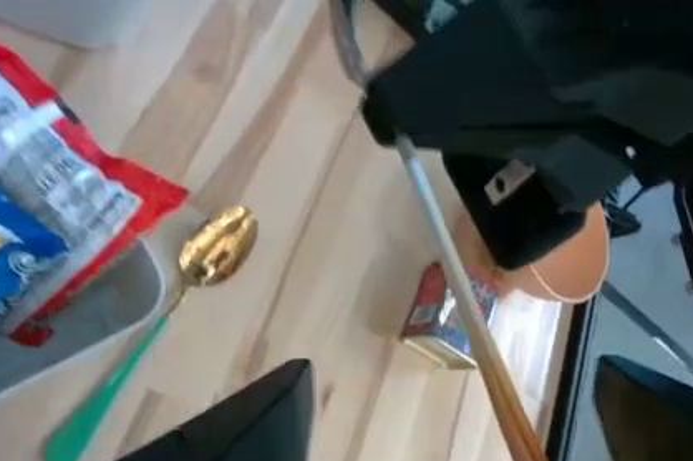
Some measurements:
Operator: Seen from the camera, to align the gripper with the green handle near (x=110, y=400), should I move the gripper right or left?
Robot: left
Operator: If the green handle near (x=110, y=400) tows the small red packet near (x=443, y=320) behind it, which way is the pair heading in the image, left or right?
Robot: left
